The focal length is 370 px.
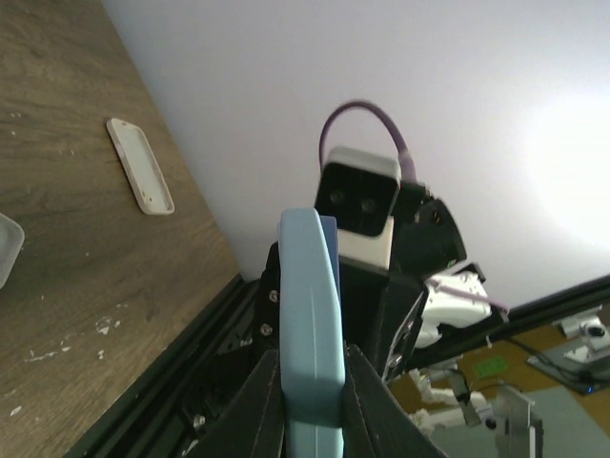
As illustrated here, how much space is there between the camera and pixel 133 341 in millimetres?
419

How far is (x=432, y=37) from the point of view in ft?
2.209

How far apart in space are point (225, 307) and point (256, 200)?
24.2 cm

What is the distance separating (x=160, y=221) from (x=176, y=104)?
1.035ft

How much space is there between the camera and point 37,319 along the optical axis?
327mm

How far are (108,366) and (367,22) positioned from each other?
2.243 ft

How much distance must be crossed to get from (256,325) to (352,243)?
0.084 m

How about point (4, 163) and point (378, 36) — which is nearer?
point (4, 163)

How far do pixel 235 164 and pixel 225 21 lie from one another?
275 mm

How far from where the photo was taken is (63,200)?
1.343 feet

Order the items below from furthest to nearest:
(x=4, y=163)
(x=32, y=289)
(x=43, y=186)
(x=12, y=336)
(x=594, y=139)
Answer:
(x=594, y=139) > (x=43, y=186) > (x=4, y=163) > (x=32, y=289) > (x=12, y=336)

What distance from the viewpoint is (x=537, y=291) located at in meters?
0.755

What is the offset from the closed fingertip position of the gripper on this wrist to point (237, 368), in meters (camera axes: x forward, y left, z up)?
(0.401, 0.095, -0.147)

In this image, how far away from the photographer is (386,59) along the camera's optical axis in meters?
0.693

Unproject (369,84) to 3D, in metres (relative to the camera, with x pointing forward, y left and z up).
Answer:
(0.707, -0.115, 0.281)

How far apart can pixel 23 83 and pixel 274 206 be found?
45.5 cm

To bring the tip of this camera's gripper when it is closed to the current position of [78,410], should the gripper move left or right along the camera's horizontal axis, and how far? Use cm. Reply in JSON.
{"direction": "left", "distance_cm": 20.5}

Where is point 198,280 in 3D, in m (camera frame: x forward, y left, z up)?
(0.602, 0.178, -0.077)

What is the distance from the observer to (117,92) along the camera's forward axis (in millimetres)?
605

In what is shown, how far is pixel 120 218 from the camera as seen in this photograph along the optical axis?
487 mm

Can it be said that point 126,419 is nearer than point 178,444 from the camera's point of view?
Yes

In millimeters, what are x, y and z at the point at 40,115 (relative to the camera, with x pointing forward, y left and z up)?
(430, 313, 135)

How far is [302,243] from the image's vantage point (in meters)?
0.095

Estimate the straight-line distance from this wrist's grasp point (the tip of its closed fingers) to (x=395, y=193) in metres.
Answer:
0.130

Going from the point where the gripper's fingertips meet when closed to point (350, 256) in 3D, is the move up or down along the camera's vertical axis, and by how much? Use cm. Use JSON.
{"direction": "up", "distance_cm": 2.1}

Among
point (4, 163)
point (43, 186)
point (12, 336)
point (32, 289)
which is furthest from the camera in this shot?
point (43, 186)
